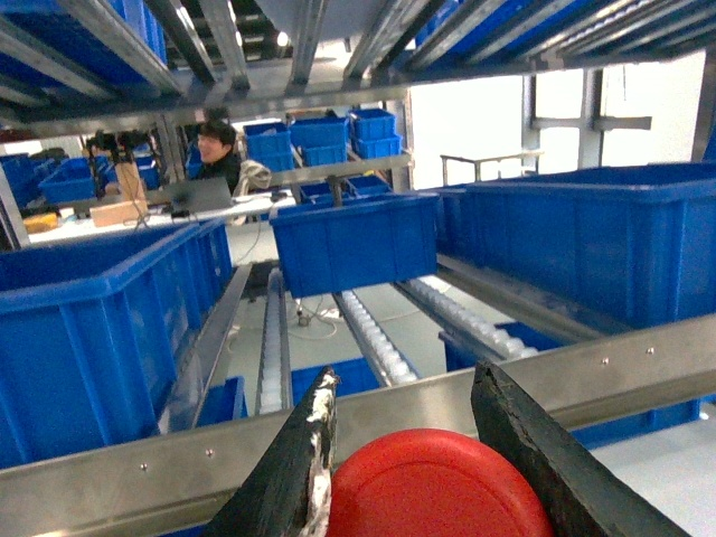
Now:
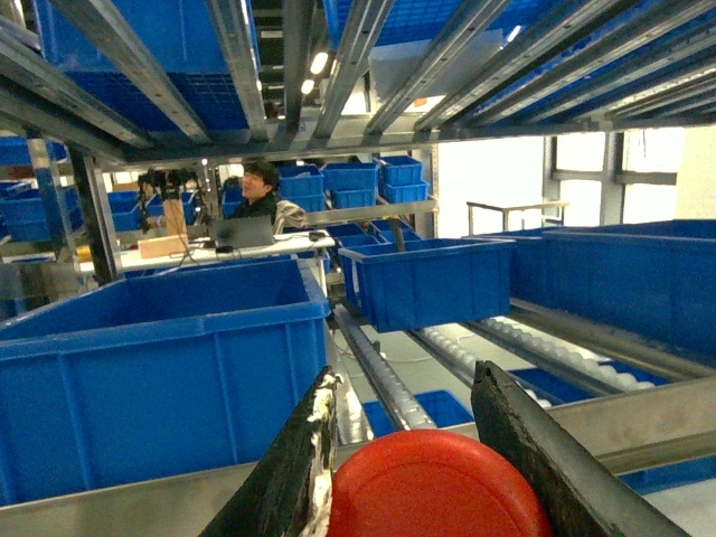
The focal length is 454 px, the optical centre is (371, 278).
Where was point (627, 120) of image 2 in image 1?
[579, 57]
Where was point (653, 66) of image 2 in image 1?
out of view
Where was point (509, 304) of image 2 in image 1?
[436, 263]
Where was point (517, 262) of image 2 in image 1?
[449, 217]
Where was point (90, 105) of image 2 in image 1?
out of view
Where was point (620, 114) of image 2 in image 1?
[571, 51]
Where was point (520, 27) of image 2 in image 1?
out of view
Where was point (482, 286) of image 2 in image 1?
[405, 245]
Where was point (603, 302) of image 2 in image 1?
[521, 258]
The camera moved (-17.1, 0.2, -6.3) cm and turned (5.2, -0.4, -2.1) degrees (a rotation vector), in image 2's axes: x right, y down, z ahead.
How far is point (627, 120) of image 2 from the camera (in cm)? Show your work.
In image 1: (579, 57)
Lens distortion: small
Corrected for the turn = (579, 57) rotated by (-5.2, 0.4, 2.1) degrees = (582, 113)
Parallax in x = 582 − 627 = -45 px
Pixels from centre = 582 − 371 = 211 px
Depth = (focal length × move right − pixels from centre × move ahead) ÷ parallax = (454 × (-17.1) − 211 × (-6.3)) ÷ (-45) = (-7763.4 − (-1329.3)) ÷ (-45) = -6434.1 ÷ (-45) = 143.0 cm
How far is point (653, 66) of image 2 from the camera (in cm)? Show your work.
In image 1: out of view, so can't triangulate
Estimated depth ≈ 88.0 cm
